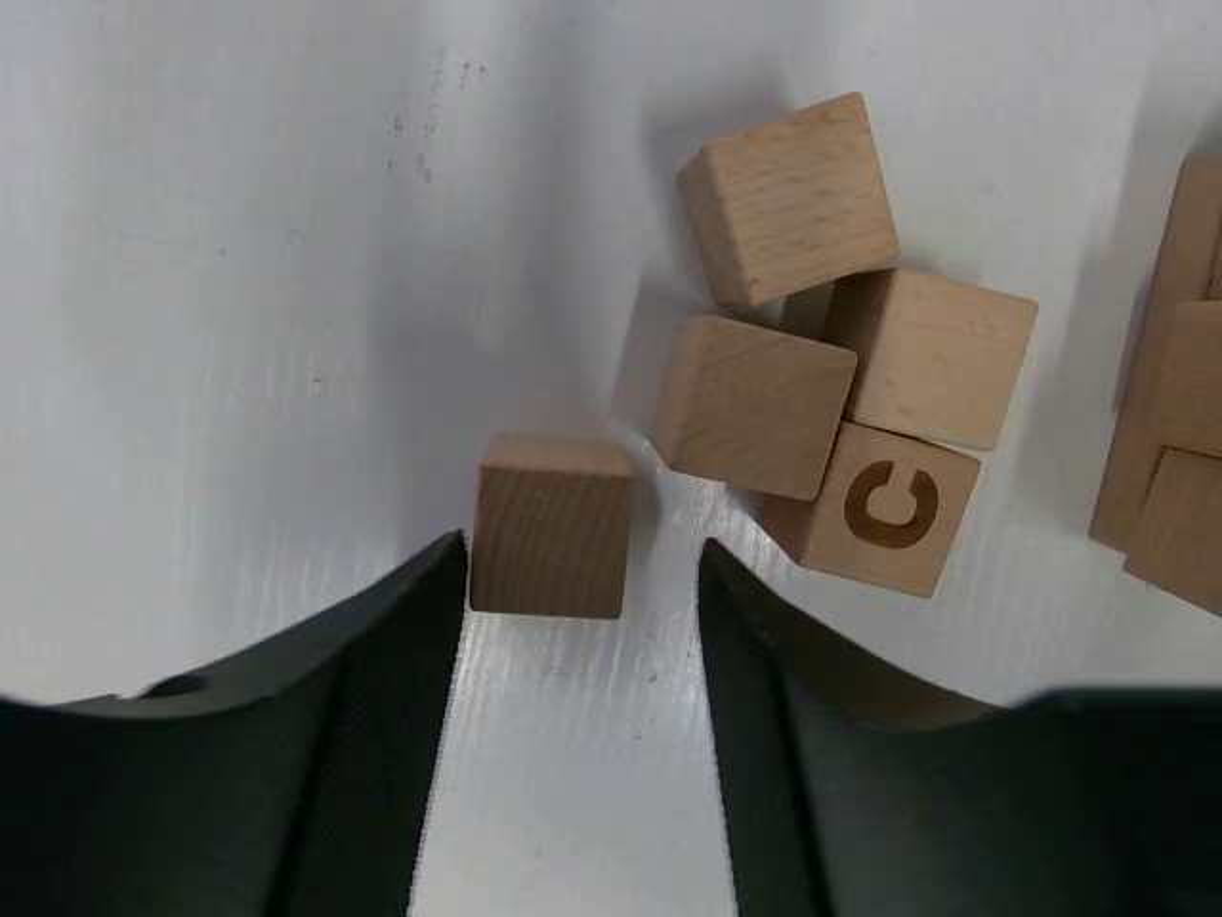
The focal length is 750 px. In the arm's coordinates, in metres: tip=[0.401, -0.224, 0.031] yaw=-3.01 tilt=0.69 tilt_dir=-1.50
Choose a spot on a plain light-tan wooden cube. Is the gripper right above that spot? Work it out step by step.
Plain light-tan wooden cube: at (753, 400)
Where the gripper would land: (578, 552)
Error right in the picture ≈ 0.032 m
Error up in the picture ≈ 0.031 m
Picture right, in the arm's axes = (cos(yaw), sin(yaw)) = (cos(-3.01), sin(-3.01)) = (-0.991, -0.131)
Picture up, in the arm's axes = (-sin(yaw), cos(yaw)) = (0.131, -0.991)
Move = error right · picture right + error up · picture up = 0.032 · (-0.991, -0.131) + 0.031 · (0.131, -0.991) = (-0.028, -0.035) m
Goal = tip + move = (0.401, -0.224) + (-0.028, -0.035) = (0.373, -0.259) m
Distance to move = √((-0.028)² + (-0.035)²) = 0.045 m
Lined up (within 0.02 m)? 0.045 ≥ 0.02, so no
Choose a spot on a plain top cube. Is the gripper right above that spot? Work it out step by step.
Plain top cube: at (940, 342)
Where the gripper would land: (578, 552)
Error right in the picture ≈ 0.067 m
Error up in the picture ≈ 0.042 m
Picture right, in the arm's axes = (cos(yaw), sin(yaw)) = (cos(-3.01), sin(-3.01)) = (-0.991, -0.131)
Picture up, in the arm's axes = (-sin(yaw), cos(yaw)) = (0.131, -0.991)
Move = error right · picture right + error up · picture up = 0.067 · (-0.991, -0.131) + 0.042 · (0.131, -0.991) = (-0.061, -0.050) m
Goal = tip + move = (0.401, -0.224) + (-0.061, -0.050) = (0.340, -0.274) m
Distance to move = √((-0.061)² + (-0.050)²) = 0.079 m
Lined up (within 0.02 m)? 0.079 ≥ 0.02, so no
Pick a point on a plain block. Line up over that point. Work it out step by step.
Plain block: at (1177, 535)
Where the gripper would land: (578, 552)
Error right in the picture ≈ 0.125 m
Error up in the picture ≈ 0.002 m
Picture right, in the arm's axes = (cos(yaw), sin(yaw)) = (cos(-3.01), sin(-3.01)) = (-0.991, -0.131)
Picture up, in the arm's axes = (-sin(yaw), cos(yaw)) = (0.131, -0.991)
Move = error right · picture right + error up · picture up = 0.125 · (-0.991, -0.131) + 0.002 · (0.131, -0.991) = (-0.124, -0.018) m
Goal = tip + move = (0.401, -0.224) + (-0.124, -0.018) = (0.277, -0.242) m
Distance to move = √((-0.124)² + (-0.018)²) = 0.125 m
Lined up to begin with (within 0.02 m)? 0.125 ≥ 0.02, so no
